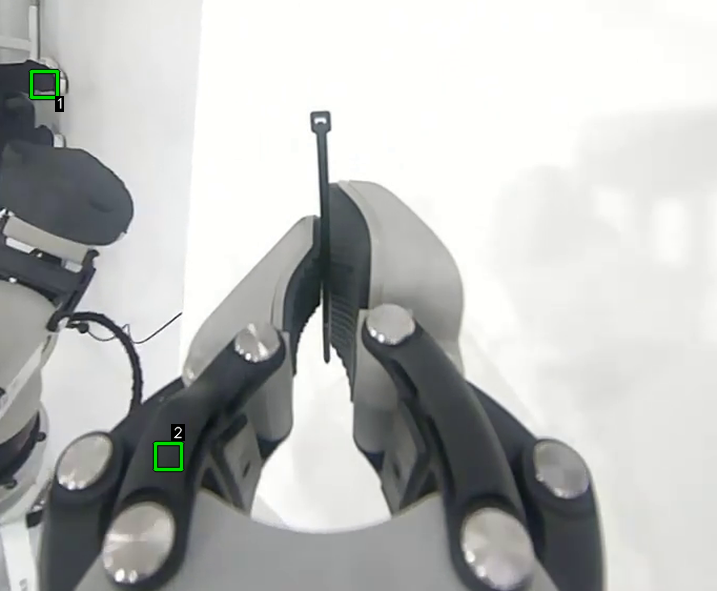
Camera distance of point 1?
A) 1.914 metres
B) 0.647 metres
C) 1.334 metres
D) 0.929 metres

A

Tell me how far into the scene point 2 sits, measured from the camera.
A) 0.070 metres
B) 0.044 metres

A

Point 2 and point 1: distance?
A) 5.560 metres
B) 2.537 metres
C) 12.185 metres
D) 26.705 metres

B

